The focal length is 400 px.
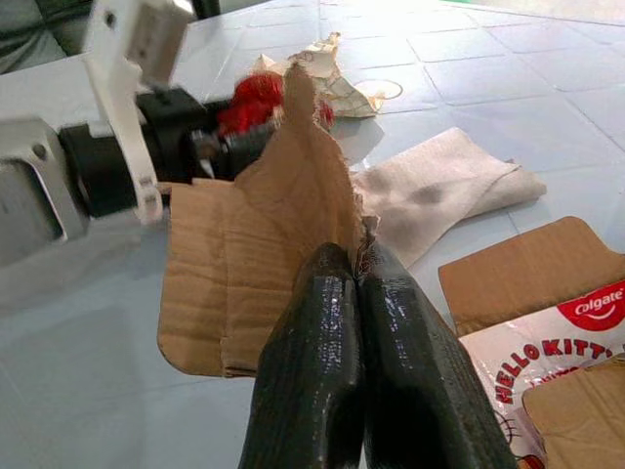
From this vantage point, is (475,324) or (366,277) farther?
(475,324)

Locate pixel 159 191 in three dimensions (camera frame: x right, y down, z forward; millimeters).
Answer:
(-73, -18, 192)

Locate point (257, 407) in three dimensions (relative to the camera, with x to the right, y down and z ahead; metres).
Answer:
(-0.008, 0.027, 0.061)

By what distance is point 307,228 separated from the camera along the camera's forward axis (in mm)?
135

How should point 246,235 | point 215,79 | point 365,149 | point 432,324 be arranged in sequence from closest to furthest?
point 432,324 → point 246,235 → point 365,149 → point 215,79

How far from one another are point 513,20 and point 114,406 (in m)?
0.621

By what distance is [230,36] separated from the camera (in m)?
0.543

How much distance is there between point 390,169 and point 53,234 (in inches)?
7.40

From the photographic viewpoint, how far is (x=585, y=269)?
0.518ft

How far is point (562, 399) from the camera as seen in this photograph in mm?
134

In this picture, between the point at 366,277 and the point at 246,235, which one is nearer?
the point at 366,277

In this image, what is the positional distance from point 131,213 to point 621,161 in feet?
1.061

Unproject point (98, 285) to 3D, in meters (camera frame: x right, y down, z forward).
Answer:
(-0.109, 0.029, 0.204)

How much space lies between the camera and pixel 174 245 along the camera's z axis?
0.136 meters

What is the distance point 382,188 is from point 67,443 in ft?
0.634

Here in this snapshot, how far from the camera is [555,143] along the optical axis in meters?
0.288

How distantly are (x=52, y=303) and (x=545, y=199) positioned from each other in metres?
0.277

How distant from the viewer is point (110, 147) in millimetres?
182

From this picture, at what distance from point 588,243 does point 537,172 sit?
0.113 metres

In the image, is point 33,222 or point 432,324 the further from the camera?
point 33,222

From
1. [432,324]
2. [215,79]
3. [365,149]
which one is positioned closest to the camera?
[432,324]

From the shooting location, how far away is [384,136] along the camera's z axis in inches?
11.98

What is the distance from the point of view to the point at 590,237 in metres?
0.163
